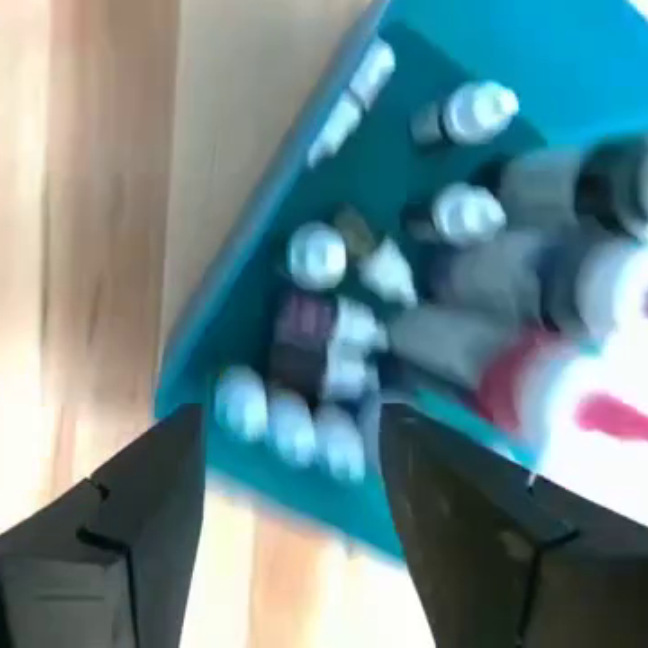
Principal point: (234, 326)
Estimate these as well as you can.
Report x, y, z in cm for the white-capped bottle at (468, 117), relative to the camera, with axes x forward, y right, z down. (18.7, 7.2, -6.7)
